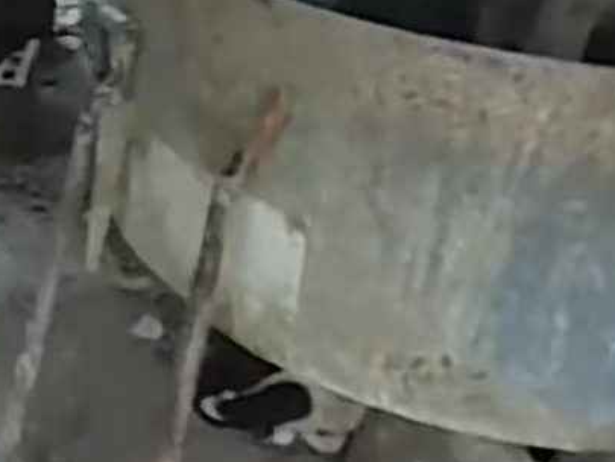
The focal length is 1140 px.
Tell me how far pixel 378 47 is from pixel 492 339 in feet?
1.27

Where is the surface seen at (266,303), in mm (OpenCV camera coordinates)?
(-56, 97, 1550)

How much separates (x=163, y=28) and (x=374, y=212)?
41.2 cm

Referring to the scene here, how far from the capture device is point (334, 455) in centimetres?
212.2

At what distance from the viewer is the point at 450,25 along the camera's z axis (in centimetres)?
243.4

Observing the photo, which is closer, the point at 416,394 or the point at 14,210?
the point at 416,394

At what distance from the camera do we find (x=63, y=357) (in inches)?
89.48

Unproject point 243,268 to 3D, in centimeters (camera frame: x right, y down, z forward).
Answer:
(-8.5, 5.0, 153.3)

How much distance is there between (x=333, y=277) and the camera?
4.900 ft

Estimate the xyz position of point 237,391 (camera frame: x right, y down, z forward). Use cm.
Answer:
(-13.0, 29.8, 212.9)

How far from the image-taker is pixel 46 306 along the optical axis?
70.57 inches

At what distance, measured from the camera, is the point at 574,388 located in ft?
4.81

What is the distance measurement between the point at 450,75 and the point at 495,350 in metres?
0.36

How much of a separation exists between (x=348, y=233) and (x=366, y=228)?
27mm

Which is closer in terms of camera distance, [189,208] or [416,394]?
[416,394]

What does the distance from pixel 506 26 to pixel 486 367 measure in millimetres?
682

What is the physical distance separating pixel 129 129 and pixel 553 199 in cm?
68.2

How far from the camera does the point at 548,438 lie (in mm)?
1505

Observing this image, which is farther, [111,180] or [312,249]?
[111,180]

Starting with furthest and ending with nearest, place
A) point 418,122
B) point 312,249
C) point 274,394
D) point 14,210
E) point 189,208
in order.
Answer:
point 14,210, point 274,394, point 189,208, point 312,249, point 418,122

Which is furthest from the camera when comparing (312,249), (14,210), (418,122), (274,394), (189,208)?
(14,210)

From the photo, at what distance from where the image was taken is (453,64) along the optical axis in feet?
4.27

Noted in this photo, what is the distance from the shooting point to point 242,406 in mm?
2129
